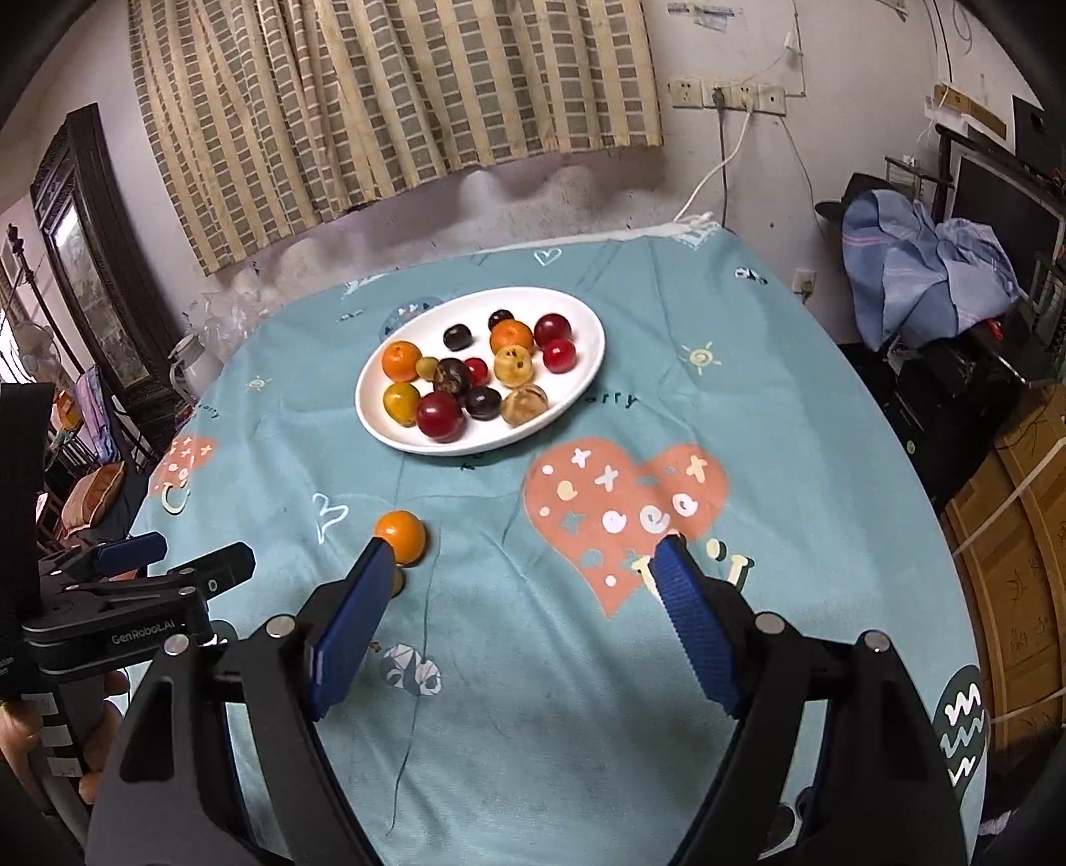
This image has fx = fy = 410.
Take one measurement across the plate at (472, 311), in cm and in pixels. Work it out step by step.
Real span ≈ 25.1 cm
Edges: (360, 420), (601, 324)
Apparent span = √((601 − 360)² + (420 − 324)²) = 259 px
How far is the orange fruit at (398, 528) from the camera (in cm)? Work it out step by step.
Real span ≈ 3.9 cm
Edges: (386, 514), (420, 556)
Apparent span = √((420 − 386)² + (556 − 514)²) = 54 px
Distance = focal length × real span ÷ apparent span = 410 × 3.9 ÷ 54 = 29.6 cm
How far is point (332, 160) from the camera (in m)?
0.731
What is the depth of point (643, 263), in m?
0.502
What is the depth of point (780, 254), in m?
1.002
